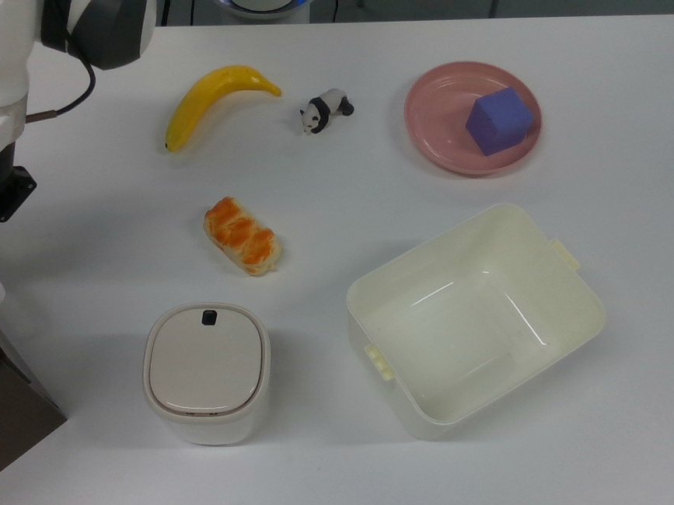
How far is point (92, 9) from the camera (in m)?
0.592
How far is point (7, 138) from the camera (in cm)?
60.5
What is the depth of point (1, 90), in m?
0.570
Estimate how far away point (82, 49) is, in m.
0.619
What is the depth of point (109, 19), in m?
0.596
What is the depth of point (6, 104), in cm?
58.2
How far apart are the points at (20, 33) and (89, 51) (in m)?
0.085
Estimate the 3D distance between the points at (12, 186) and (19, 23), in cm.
23.1
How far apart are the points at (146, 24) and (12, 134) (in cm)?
15.3
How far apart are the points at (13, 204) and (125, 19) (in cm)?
25.0
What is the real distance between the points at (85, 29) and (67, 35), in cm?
2.0
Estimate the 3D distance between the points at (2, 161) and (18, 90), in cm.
8.3
